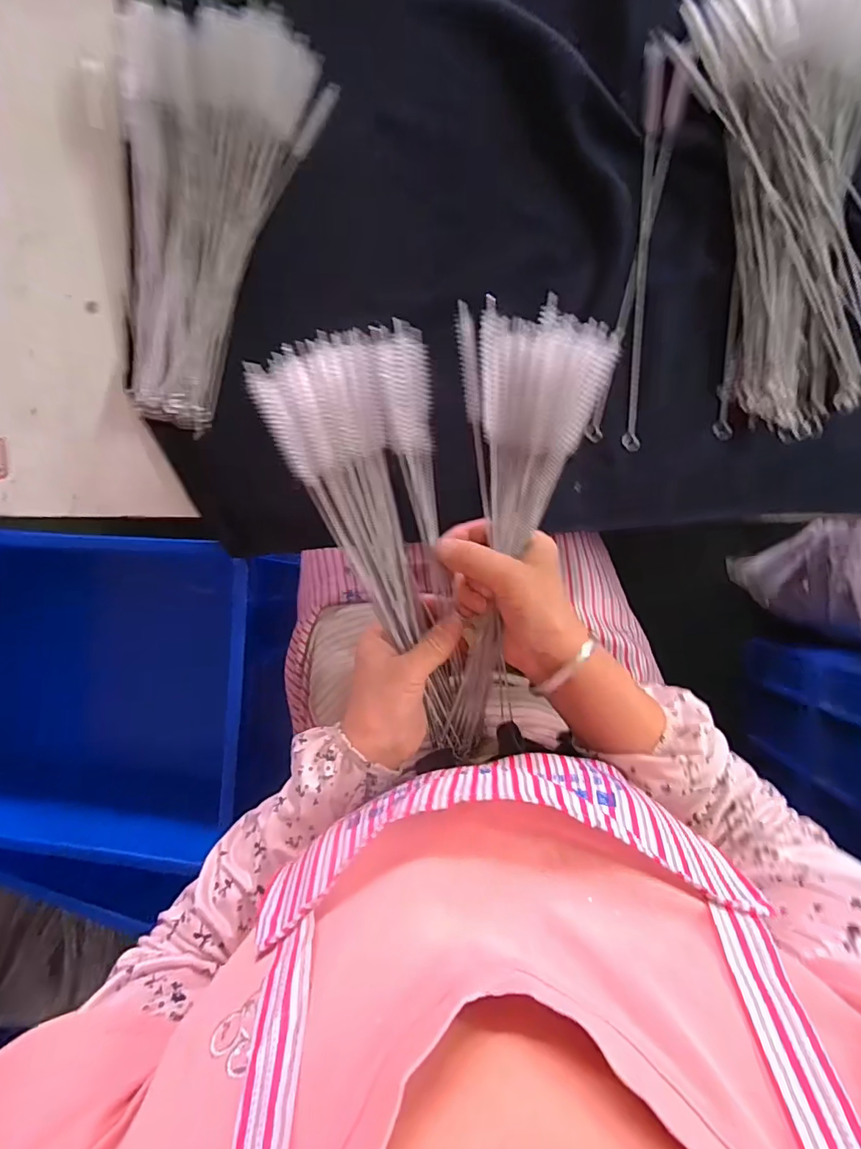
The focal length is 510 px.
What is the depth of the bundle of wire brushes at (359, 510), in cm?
35.3
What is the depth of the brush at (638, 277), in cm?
39.8
